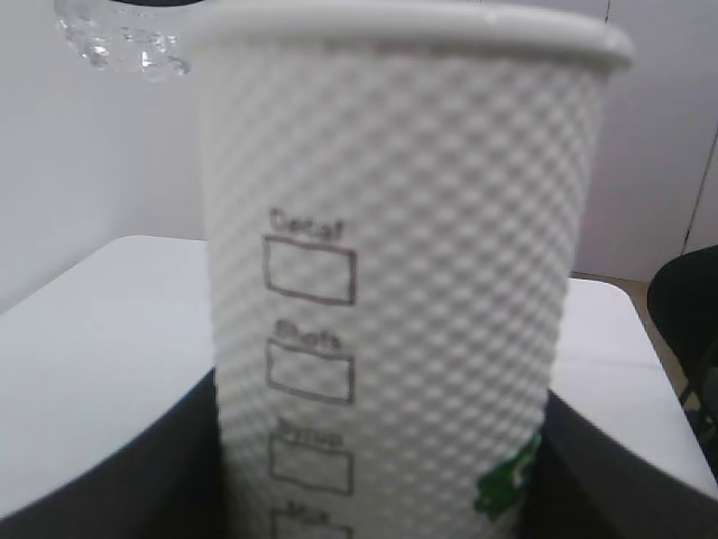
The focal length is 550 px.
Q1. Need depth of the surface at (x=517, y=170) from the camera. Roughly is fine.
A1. 6cm

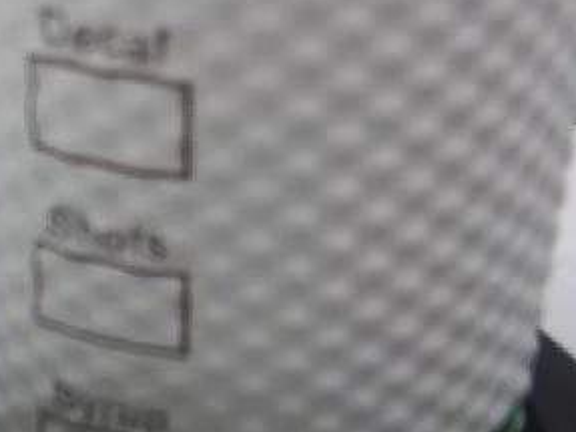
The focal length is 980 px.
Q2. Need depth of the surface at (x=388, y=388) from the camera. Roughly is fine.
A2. 8cm

